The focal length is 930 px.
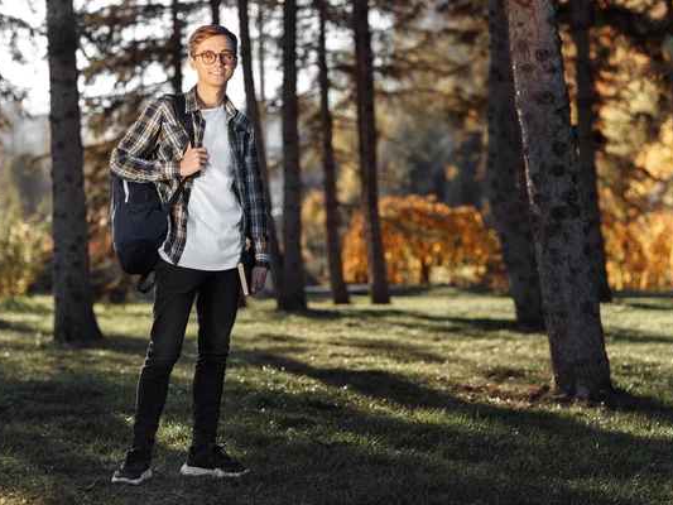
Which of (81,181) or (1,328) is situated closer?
(81,181)

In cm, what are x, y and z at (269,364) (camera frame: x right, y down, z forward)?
(-70, 117, 969)

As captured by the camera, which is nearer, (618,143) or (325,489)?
(325,489)

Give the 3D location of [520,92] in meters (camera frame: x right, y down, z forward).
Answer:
(1.41, -1.22, 7.11)

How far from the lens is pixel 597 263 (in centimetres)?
1733

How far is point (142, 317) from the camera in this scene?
711 inches

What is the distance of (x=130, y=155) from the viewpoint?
177 inches

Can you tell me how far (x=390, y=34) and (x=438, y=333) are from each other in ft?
30.6

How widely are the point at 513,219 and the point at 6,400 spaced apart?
7521mm

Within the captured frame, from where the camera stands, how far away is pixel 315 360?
9.86 metres

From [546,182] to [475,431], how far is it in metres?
2.14

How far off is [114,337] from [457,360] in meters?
5.47

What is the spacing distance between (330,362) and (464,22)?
10749mm

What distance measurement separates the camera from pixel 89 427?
6.30 metres

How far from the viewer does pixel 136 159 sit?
4.47 metres

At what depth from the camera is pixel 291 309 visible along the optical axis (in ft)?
57.0

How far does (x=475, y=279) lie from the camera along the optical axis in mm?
27850

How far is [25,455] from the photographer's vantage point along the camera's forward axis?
5.41m

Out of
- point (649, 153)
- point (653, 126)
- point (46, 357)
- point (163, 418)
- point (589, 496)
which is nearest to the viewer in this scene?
point (589, 496)

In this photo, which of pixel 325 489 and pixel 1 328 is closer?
pixel 325 489

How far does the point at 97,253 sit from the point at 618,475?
13895mm

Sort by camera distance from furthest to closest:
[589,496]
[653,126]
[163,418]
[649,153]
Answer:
1. [649,153]
2. [653,126]
3. [163,418]
4. [589,496]

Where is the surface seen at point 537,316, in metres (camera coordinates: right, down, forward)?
(2.78, 0.88, 12.84)
